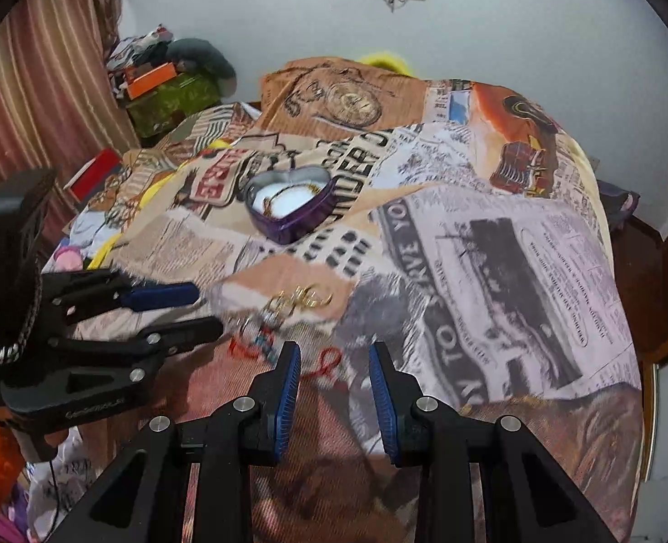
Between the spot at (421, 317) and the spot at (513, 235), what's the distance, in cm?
15.0 cm

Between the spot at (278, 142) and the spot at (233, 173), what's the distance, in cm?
21.1 cm

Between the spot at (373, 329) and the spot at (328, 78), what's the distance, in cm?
59.3 cm

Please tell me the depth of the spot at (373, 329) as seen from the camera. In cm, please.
17.0 cm

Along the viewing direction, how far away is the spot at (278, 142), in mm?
527 mm

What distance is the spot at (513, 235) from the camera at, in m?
0.234 m

